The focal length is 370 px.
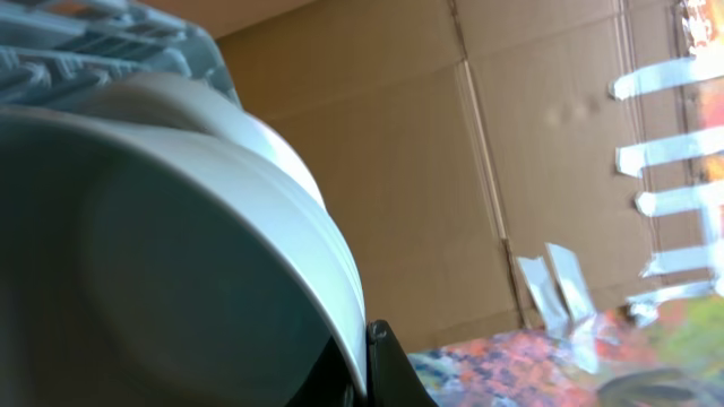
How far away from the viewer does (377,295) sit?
83.9 centimetres

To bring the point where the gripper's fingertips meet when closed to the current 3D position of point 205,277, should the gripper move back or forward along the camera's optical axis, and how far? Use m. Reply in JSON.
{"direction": "forward", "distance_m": 0.023}

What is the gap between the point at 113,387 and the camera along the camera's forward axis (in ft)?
0.389

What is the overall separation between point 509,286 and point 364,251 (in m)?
0.333

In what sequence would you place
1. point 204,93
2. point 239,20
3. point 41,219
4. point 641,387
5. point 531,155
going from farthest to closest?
point 641,387 → point 531,155 → point 239,20 → point 204,93 → point 41,219

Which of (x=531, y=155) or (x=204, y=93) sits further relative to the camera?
(x=531, y=155)

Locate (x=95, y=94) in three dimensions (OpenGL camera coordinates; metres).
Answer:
(-0.148, 0.061, -0.201)

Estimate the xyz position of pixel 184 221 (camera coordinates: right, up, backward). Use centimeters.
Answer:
(-5.4, -0.5, -11.1)

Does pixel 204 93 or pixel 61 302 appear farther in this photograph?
pixel 204 93

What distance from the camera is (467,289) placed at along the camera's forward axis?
2.703 feet

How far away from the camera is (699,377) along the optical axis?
86.0 centimetres

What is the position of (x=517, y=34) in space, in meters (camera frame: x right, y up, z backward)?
(0.295, 0.328, -0.700)

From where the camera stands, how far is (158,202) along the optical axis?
10.9cm

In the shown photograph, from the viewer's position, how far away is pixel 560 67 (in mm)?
712

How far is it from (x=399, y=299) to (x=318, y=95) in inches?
18.82

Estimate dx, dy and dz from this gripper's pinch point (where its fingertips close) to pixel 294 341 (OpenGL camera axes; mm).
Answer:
(-21, -9, -20)

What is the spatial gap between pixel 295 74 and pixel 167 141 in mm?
712

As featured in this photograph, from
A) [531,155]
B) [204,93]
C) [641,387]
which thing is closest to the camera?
[204,93]

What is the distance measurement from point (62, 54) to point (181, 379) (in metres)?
0.312

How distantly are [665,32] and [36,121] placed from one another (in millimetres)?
939

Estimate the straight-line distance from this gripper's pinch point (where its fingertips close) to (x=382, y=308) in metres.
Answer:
0.779

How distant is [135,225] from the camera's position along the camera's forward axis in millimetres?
113

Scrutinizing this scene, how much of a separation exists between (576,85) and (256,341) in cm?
80.1

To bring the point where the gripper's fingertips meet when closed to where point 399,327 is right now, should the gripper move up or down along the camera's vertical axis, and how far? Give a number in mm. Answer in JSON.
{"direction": "down", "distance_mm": 251}

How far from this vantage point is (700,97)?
2.338 feet

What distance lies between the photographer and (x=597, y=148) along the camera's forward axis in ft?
2.437

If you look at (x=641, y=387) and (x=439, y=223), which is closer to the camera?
(x=439, y=223)
